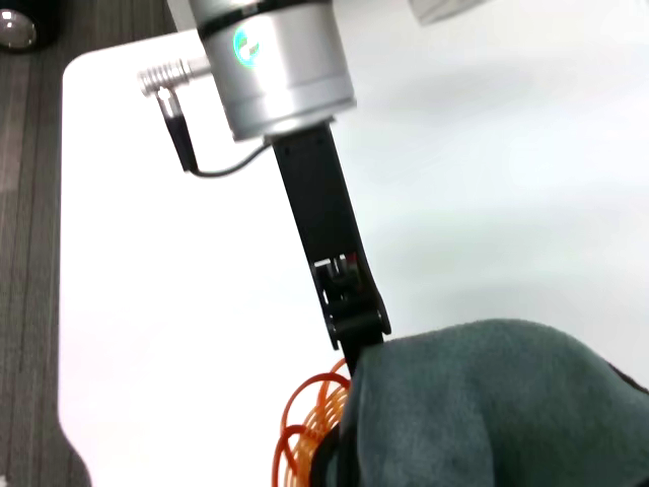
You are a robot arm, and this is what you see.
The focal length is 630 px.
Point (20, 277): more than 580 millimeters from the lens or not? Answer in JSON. {"answer": true}
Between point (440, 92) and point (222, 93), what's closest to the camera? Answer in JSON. {"answer": "point (222, 93)"}
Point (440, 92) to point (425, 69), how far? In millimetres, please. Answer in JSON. {"answer_mm": 24}
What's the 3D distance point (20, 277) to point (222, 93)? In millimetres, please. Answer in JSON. {"answer_mm": 1227}
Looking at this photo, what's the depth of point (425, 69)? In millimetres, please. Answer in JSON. {"answer_mm": 484}
